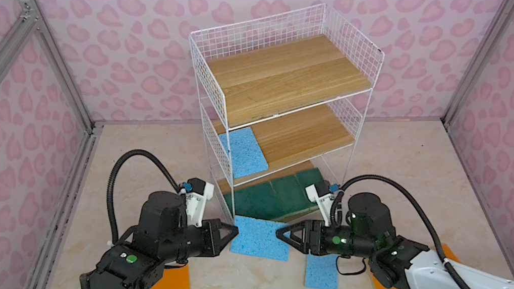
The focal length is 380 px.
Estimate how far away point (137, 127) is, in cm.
122.3
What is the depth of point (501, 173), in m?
1.032
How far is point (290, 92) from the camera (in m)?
0.706
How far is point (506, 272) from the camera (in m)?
0.919
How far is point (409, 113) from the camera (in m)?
1.259
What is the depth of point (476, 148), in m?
1.143
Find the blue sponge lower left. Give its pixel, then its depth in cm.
(247, 156), 80.4 cm
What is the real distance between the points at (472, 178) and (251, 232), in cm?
76.9
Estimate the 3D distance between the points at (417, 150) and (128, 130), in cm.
91.4
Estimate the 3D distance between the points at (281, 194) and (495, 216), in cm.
61.0
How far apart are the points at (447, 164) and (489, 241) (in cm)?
25.1
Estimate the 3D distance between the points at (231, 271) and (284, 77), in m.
0.483
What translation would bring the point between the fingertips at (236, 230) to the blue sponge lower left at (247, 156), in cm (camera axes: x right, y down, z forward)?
2.2, -15.2, 3.0
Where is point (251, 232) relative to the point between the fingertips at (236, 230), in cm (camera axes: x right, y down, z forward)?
3.1, 0.5, 0.2
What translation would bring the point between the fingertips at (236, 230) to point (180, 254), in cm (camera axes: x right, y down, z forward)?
-9.4, 1.9, -11.8
